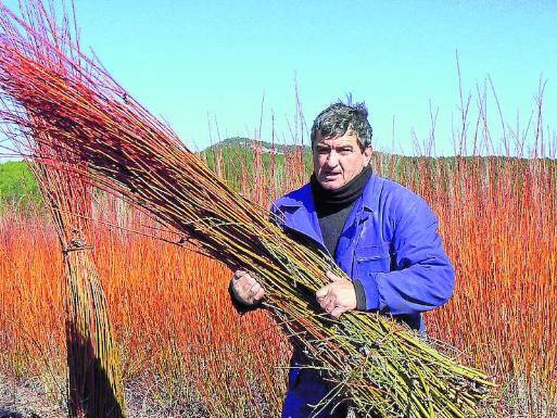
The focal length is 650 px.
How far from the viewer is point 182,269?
4090 mm

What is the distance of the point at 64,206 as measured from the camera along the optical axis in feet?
9.18

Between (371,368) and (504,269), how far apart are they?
201 cm

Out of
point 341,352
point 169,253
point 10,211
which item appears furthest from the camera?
point 10,211

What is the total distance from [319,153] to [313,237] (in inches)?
9.9

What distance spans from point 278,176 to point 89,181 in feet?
6.69

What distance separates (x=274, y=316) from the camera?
76.2 inches

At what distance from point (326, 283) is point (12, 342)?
406cm

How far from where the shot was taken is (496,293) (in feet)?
11.4

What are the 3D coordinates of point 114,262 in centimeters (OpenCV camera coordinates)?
(-117, 38, 459)

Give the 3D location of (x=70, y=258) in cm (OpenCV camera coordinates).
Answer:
(-91, 22, 281)

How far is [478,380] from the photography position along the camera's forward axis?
1.84 metres

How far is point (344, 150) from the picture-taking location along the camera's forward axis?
1.91m

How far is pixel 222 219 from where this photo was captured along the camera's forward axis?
190 cm

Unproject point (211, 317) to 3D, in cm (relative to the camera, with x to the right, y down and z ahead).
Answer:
(-41, 66, 390)

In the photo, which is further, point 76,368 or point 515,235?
point 515,235

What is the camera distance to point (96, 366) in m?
2.93

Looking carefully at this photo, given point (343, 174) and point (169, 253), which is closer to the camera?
point (343, 174)

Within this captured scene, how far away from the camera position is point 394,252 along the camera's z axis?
1860 mm

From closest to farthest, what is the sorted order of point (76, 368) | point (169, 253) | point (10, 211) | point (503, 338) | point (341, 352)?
1. point (341, 352)
2. point (76, 368)
3. point (503, 338)
4. point (169, 253)
5. point (10, 211)

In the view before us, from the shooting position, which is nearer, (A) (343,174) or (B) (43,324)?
(A) (343,174)

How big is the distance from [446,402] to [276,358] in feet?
6.35

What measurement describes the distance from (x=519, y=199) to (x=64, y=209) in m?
2.49
